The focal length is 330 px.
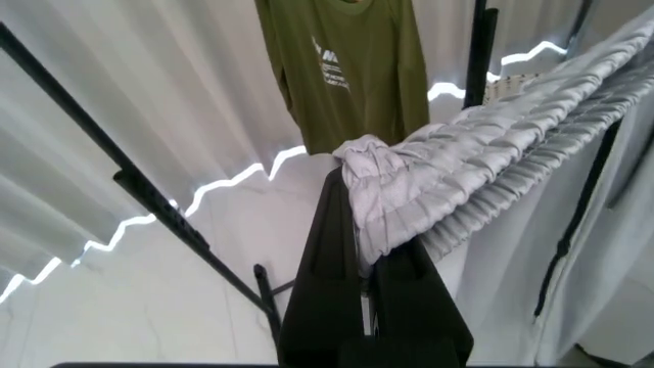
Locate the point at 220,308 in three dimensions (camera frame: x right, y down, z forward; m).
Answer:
(-0.368, 0.434, 1.165)

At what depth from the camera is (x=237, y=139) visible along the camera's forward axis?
4.683ft

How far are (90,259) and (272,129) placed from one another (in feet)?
3.203

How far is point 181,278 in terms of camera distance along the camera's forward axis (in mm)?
1280

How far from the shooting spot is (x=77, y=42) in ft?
3.202

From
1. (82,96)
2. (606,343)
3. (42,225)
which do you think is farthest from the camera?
(42,225)

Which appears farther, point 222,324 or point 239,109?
point 239,109

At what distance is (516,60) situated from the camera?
1.651 metres

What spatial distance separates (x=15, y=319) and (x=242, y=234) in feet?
3.169

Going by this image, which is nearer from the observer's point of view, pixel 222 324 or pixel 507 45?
pixel 222 324

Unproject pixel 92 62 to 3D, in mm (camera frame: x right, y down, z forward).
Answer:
(-723, -378, 1026)

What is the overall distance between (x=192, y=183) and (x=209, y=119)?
345mm

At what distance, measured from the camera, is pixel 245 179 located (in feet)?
5.082

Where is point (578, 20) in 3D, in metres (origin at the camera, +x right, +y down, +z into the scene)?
(1.130, -0.730, 1.478)

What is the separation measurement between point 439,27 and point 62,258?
187.7cm

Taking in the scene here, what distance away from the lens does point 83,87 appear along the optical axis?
3.461 feet

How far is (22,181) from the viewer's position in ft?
3.807

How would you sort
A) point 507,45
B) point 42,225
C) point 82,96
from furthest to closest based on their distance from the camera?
point 507,45, point 42,225, point 82,96

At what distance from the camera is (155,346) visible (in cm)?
112.7

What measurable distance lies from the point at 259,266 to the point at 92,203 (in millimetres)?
773

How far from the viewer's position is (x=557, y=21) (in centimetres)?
157.9

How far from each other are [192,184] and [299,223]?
1.796 ft
